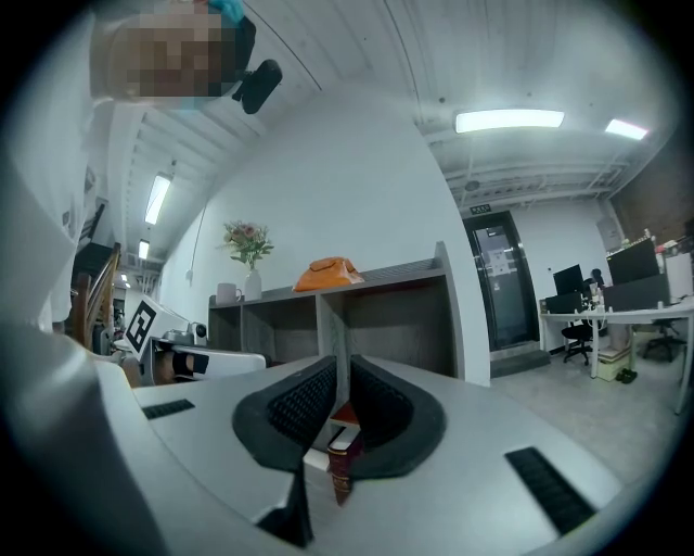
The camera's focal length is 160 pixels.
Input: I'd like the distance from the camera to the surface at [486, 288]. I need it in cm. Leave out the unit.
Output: 236.8
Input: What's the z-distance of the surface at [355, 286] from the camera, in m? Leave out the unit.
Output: 0.317
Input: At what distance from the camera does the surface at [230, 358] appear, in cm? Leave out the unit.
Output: 13.4
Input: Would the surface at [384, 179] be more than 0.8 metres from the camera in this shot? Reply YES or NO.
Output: NO
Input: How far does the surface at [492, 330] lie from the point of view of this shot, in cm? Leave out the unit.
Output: 216.4
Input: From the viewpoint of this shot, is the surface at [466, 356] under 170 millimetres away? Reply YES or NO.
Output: NO
